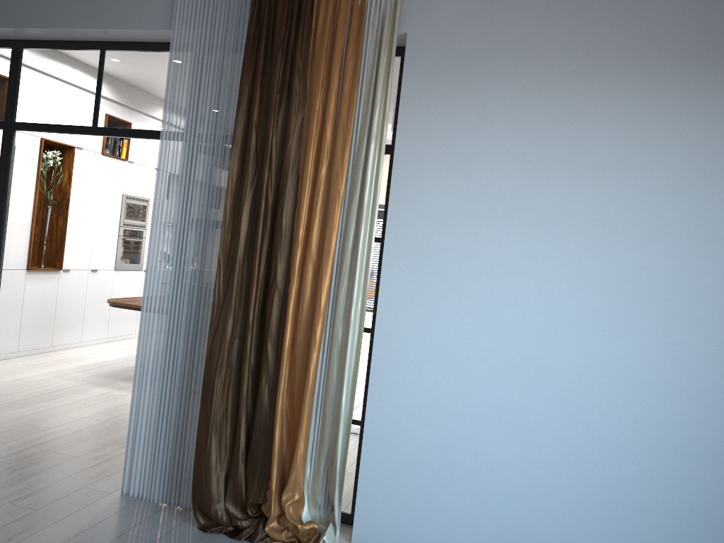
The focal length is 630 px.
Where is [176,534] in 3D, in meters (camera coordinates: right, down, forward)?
(-0.94, 1.42, 3.19)

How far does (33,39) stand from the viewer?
13.7 feet

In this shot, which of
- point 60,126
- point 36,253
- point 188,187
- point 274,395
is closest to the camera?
point 274,395

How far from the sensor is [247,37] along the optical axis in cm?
338

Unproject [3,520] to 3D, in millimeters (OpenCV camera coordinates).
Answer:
(-1797, 1330, 3139)

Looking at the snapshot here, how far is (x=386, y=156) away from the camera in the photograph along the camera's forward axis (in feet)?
11.6

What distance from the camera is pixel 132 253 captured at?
352 inches

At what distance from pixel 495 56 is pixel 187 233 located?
6.32ft

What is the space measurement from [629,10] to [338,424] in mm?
2475

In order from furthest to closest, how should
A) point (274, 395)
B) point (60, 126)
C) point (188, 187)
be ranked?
point (60, 126) → point (188, 187) → point (274, 395)

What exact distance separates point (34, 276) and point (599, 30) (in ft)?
20.5

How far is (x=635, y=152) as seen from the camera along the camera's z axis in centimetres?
298

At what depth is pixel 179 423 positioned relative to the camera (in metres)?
3.55

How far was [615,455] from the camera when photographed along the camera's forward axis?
2968 mm

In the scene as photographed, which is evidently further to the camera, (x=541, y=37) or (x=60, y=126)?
(x=60, y=126)

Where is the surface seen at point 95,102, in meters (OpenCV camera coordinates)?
(-1.72, -0.99, 4.04)

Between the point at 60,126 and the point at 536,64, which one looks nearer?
the point at 536,64

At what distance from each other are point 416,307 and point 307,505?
1189mm

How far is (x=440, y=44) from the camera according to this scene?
3239 millimetres

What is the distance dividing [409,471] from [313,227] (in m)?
1.35

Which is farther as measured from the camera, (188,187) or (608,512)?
(188,187)

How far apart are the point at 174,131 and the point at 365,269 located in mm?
1397

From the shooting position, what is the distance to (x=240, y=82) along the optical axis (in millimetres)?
3361
